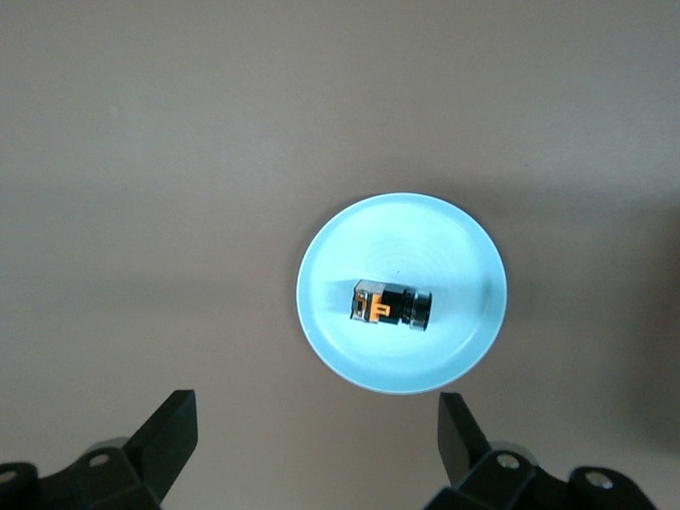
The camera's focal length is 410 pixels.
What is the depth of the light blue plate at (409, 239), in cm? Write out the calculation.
Physical size ~ 18.5 cm
Opposite edges: (296, 293), (506, 293)
Size in pixels = 506 - 296 = 210 px
Distance from the camera = focal length * physical size / size in pixels = 410 * 18.5 / 210 = 36.1 cm
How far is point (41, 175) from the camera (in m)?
0.386
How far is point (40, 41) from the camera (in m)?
0.361
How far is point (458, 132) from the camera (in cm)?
35.3
